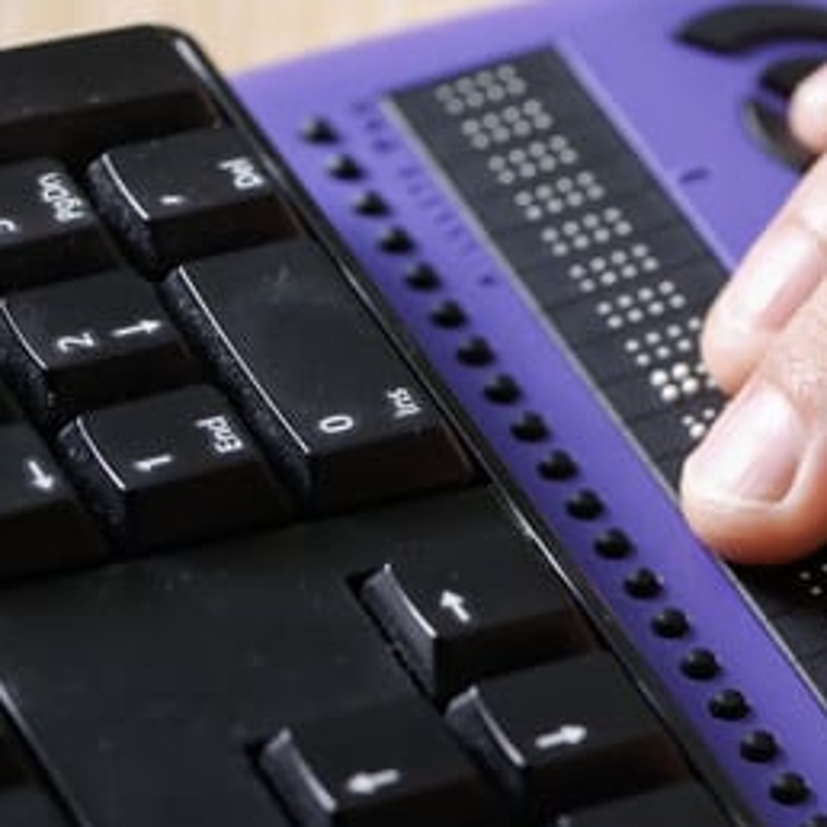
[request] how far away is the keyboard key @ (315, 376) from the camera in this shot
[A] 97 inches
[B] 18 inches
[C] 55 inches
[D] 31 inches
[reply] B
